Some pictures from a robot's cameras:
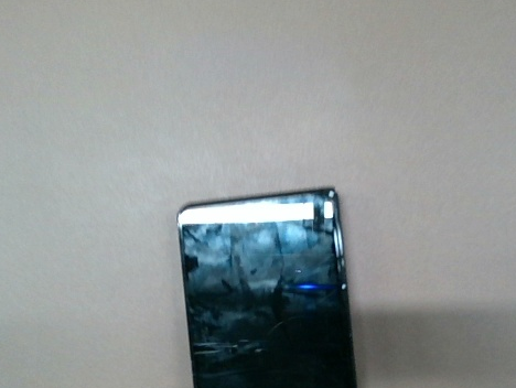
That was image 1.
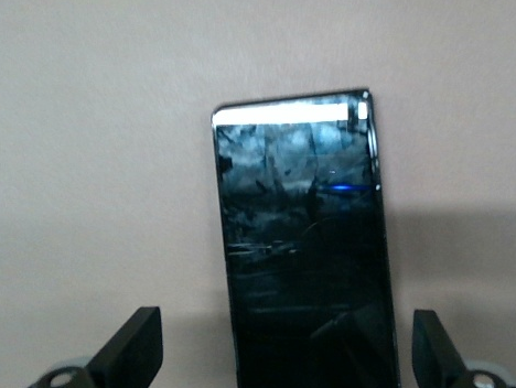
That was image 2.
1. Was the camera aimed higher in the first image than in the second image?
yes
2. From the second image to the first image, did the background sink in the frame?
yes
